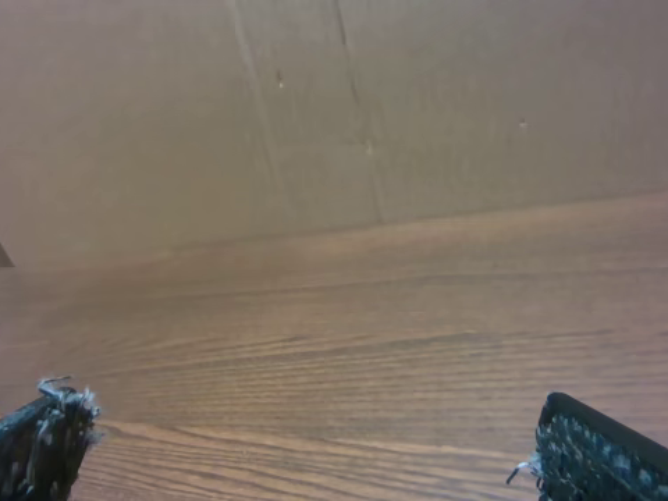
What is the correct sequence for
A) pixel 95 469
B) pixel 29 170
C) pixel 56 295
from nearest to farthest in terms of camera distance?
pixel 95 469
pixel 56 295
pixel 29 170

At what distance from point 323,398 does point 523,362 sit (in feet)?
0.524

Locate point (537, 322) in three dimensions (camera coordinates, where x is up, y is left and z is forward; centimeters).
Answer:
(-6.1, -17.4, 39.0)

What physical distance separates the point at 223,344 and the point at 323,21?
0.405 metres

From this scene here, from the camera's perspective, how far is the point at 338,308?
48.5 cm

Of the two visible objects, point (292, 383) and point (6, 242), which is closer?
point (292, 383)

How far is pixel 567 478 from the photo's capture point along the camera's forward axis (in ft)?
0.285

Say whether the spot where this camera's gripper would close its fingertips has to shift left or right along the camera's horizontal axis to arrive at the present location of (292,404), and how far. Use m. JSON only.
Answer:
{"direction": "left", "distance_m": 0.031}

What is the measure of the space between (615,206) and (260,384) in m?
0.449

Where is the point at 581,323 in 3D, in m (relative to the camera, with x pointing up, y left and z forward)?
(-0.060, -0.203, 0.376)

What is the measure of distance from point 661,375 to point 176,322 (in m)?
0.480

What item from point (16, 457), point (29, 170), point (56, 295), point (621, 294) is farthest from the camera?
point (29, 170)

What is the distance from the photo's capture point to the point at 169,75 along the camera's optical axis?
0.644 m

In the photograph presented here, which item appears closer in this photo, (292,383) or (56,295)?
(292,383)

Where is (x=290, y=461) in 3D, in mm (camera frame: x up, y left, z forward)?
(-151, 32, 322)

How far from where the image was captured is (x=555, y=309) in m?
0.398

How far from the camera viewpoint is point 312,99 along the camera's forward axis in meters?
0.605

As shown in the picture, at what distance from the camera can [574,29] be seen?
492 mm

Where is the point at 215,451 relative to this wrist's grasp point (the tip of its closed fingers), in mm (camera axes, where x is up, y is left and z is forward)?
(-122, 89, 252)

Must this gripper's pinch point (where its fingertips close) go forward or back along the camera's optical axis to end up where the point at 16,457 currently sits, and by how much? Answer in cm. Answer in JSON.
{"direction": "back", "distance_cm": 2.6}

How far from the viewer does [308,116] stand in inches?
24.32

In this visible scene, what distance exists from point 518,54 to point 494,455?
0.434 meters

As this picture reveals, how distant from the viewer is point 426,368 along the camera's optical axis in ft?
1.223

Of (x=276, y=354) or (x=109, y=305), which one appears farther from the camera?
(x=109, y=305)

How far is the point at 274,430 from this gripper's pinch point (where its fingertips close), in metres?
0.281

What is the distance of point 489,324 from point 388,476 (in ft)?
0.557

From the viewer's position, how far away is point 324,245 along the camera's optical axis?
64.1cm
